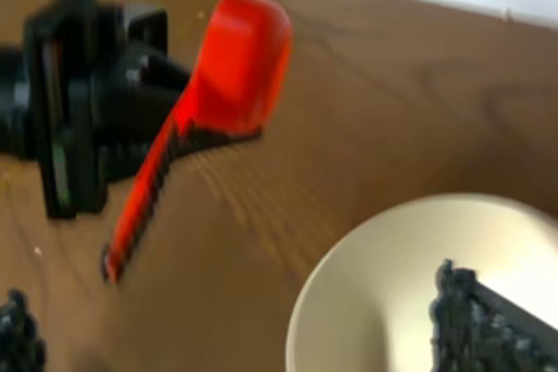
**Determine the left-right offset of the red scoop near (227,100) from the fingertips. I need it in centimetres.**
right: 0.2

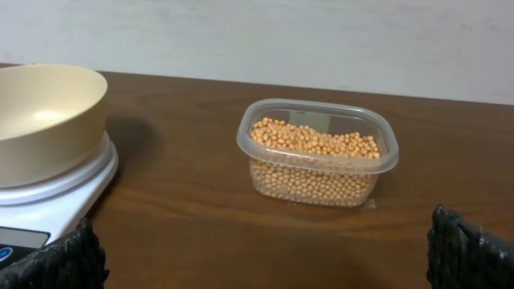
**Determine the left-right offset of the bowl near (20,114) from the fingertips. I need it in centimetres.**
left: 27.0

